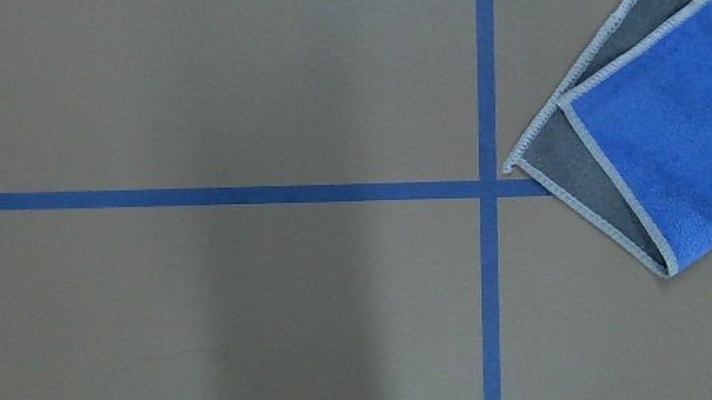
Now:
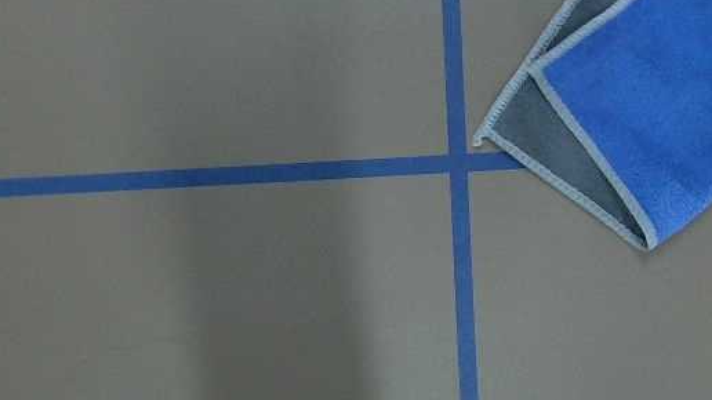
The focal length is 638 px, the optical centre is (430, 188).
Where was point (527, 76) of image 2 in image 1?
[556, 108]
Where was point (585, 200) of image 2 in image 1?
[609, 228]
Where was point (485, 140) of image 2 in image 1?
[514, 167]
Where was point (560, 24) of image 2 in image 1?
[589, 60]
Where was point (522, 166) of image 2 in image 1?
[549, 193]
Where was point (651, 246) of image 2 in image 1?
[672, 273]
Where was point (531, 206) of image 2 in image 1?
[557, 231]
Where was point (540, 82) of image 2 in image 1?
[568, 114]
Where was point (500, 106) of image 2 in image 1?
[529, 136]
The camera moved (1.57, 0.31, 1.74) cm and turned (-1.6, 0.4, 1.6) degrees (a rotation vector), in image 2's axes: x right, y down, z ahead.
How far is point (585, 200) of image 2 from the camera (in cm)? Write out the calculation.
Match in image 1: (609, 228)
Lens distortion: small
Without the rotation = (609, 228) rotated by (1.6, -0.4, -1.6) degrees = (605, 205)
Shift in x = 605 - 585 = 20 px
Pixels from centre = 605 - 430 = 175 px
Depth = (focal length * move right - pixels from centre * move ahead) / shift = (638 * 1.57 - 175 * 1.74) / 20 = (1001.66 - 304.5) / 20 = 697.16 / 20 = 34.9 cm
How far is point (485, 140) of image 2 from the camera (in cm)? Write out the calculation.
Match in image 1: (514, 167)
Lens distortion: small
Without the rotation = (514, 167) rotated by (1.6, -0.4, -1.6) degrees = (509, 147)
Shift in x = 509 - 485 = 24 px
Pixels from centre = 509 - 430 = 79 px
Depth = (focal length * move right - pixels from centre * move ahead) / shift = (638 * 1.57 - 79 * 1.74) / 24 = (1001.66 - 137.46) / 24 = 864.2 / 24 = 36.0 cm
